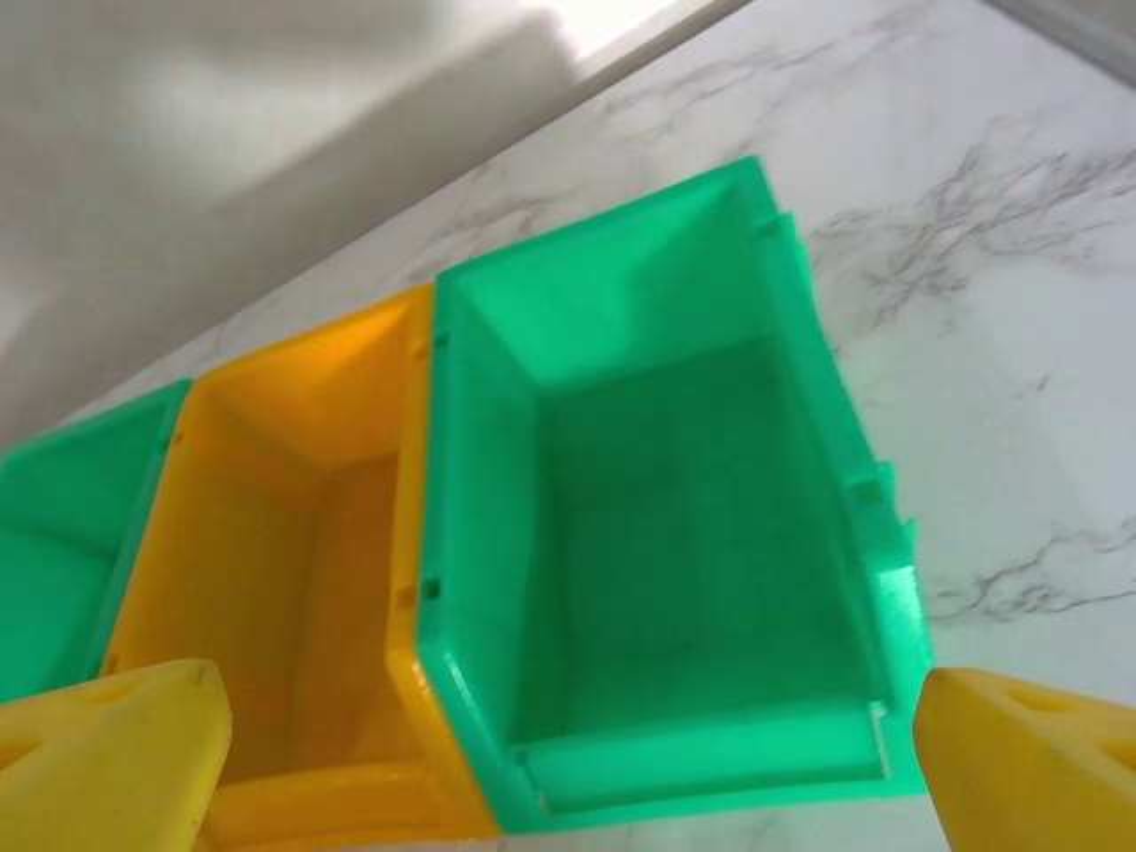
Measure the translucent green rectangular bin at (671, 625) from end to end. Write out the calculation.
Real size ~ 18.3 cm
Opposite edges: (535, 240), (744, 806)
Apparent size = sqrt((744 - 535)**2 + (806 - 240)**2) = 603 px
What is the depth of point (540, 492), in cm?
26.4
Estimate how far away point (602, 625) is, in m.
0.246
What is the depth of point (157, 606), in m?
0.239
